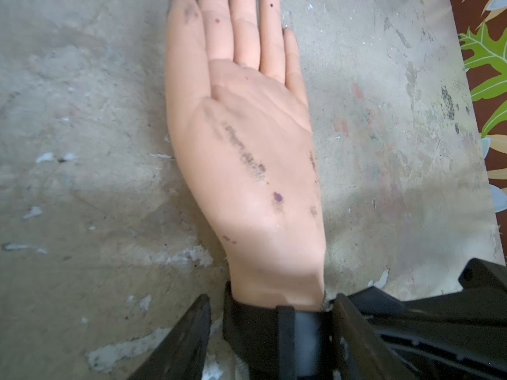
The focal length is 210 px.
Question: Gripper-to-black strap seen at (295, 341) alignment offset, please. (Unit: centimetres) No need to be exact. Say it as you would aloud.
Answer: Right: one centimetre; down: zero centimetres

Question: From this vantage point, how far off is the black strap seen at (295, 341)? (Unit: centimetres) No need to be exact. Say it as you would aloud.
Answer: Eight centimetres

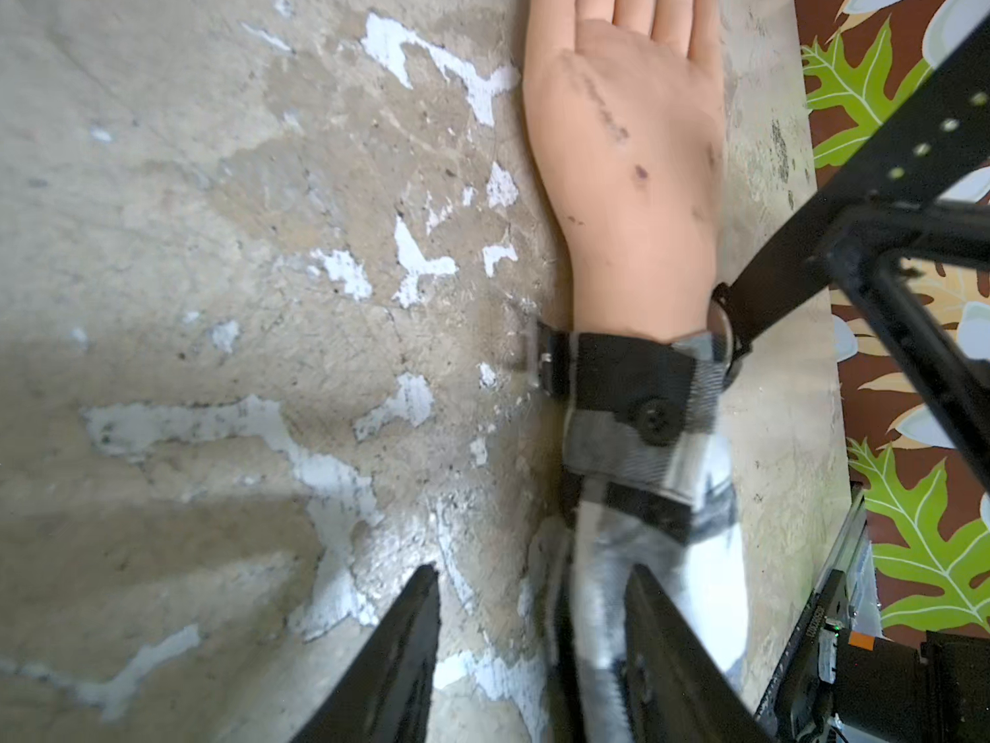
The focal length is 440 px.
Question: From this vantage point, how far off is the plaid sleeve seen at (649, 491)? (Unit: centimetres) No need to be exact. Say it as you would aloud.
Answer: Thirteen centimetres

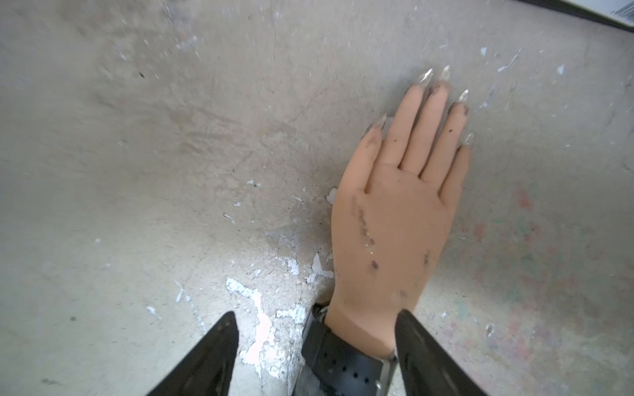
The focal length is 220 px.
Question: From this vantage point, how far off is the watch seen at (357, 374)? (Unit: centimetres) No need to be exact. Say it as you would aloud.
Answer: Thirteen centimetres

